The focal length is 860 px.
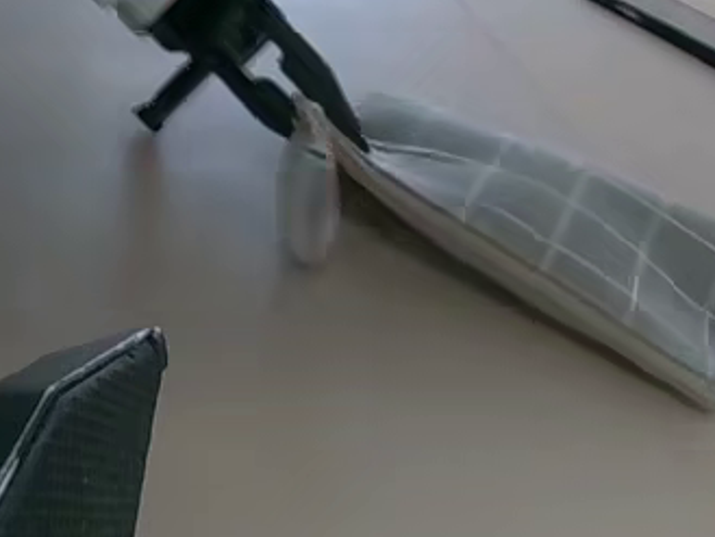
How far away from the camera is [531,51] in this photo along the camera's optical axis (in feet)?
2.024

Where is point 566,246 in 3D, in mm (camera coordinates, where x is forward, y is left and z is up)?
(372, -91, 10)

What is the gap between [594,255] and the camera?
0.377m

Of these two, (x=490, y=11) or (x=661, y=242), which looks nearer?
(x=661, y=242)

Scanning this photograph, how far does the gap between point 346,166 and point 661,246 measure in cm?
15.6

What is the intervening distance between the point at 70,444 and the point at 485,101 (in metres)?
0.474

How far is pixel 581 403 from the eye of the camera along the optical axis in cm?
33.3

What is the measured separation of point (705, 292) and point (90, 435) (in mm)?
370

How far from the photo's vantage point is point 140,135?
0.386m

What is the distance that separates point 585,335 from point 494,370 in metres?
0.056

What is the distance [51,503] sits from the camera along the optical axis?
71mm

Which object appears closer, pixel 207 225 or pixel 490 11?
pixel 207 225

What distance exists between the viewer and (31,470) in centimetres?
6.8

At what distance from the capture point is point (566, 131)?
0.522 meters

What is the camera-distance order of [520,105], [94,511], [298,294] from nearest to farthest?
[94,511] → [298,294] → [520,105]

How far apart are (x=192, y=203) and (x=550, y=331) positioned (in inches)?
6.33

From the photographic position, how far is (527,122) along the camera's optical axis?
517 mm

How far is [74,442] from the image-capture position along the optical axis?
76 millimetres

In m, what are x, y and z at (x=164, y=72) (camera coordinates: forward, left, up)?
(0.429, 0.096, 0.097)

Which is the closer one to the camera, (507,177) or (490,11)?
(507,177)

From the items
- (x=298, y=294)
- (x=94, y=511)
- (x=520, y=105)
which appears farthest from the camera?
(x=520, y=105)

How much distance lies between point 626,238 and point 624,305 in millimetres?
49

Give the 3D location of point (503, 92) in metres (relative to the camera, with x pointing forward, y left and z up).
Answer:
(0.543, -0.093, 0.112)
